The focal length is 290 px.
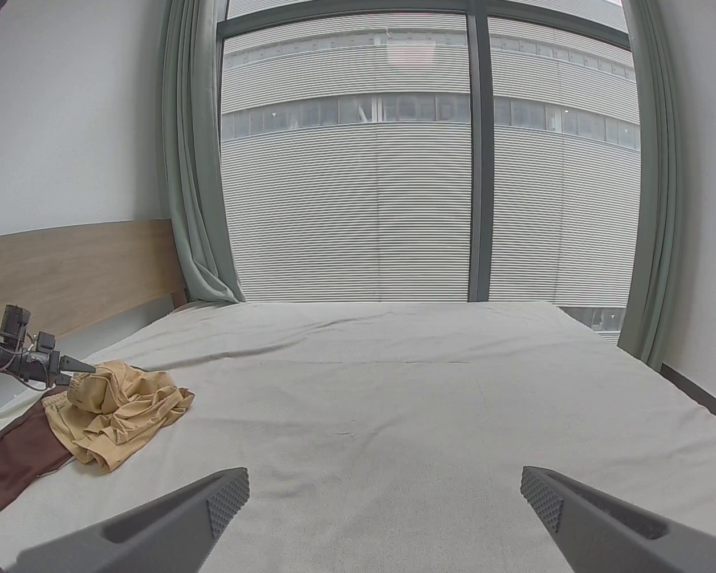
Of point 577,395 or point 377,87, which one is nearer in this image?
point 577,395

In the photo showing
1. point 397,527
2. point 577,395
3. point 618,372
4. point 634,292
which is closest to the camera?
point 397,527

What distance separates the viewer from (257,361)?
2.682ft

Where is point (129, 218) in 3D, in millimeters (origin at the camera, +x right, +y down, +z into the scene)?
(-1125, -358, 1256)

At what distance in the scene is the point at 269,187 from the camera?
151.7cm

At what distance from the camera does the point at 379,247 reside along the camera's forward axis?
5.031 feet

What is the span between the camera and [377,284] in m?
1.561

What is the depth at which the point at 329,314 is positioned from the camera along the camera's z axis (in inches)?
50.08

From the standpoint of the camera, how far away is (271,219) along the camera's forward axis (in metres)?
1.541

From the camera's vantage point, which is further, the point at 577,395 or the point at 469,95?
the point at 469,95

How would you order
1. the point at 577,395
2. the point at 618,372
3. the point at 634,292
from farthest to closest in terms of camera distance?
the point at 634,292 → the point at 618,372 → the point at 577,395

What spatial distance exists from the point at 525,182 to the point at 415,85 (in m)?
0.753

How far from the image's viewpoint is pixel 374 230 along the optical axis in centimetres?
152.1

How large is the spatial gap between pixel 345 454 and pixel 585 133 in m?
1.812

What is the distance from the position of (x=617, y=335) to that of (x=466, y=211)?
1181 millimetres

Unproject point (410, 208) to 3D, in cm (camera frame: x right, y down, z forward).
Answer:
(26.7, -40.2, 149.4)

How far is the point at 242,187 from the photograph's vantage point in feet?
4.997

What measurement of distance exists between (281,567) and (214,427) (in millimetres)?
343

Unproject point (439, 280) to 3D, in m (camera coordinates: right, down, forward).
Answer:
(0.435, -0.035, 1.540)

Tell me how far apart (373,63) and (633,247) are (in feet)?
5.704

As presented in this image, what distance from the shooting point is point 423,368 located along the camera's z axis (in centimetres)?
73.9

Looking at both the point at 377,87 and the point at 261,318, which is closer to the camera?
the point at 261,318

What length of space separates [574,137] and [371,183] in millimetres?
1103
